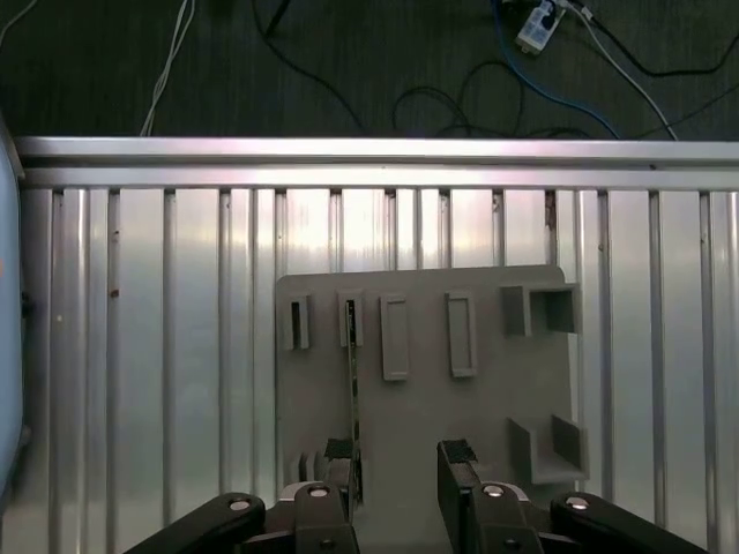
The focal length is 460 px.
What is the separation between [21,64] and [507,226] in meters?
1.373

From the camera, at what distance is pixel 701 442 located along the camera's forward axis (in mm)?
336

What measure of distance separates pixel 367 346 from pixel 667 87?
4.378 ft

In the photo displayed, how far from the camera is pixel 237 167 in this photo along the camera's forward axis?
33.2 centimetres

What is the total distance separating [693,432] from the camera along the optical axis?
1.103 ft

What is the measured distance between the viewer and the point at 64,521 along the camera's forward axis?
1.044ft

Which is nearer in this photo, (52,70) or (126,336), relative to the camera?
(126,336)

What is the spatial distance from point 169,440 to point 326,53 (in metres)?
1.104

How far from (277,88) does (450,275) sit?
101.6 centimetres

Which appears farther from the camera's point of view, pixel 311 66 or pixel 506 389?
pixel 311 66

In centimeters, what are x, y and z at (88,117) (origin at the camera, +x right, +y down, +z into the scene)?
(-70.7, -42.2, 114.5)

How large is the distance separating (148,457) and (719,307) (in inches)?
17.08

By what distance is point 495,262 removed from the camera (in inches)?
13.29

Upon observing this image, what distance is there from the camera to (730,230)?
343 millimetres

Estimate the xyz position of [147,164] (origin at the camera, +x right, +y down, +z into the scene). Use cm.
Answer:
(-16.0, -8.7, 32.9)

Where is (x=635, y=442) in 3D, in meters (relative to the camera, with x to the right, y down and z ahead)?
(0.198, 0.117, 0.334)

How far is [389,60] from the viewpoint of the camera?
3.867ft

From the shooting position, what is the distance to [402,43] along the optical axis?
1182 mm

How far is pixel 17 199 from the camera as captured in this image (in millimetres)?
291

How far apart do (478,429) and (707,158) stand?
267 millimetres

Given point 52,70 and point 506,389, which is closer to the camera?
point 506,389
